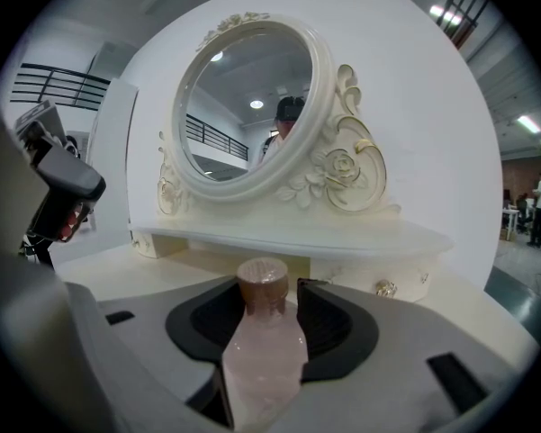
Input: Which of point <306, 125> and the brown cap at <263, 285> is at the greater distance from the camera? Reply in plain English.
Output: Point <306, 125> is more distant.
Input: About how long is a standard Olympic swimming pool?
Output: 50 metres
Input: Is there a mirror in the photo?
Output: Yes, there is.
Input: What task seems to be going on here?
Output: A gripper seems to be picking up or placing a bottle at a white dressing table.
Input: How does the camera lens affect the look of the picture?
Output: It gives a wide fisheye view, with curved lines and dark corners.
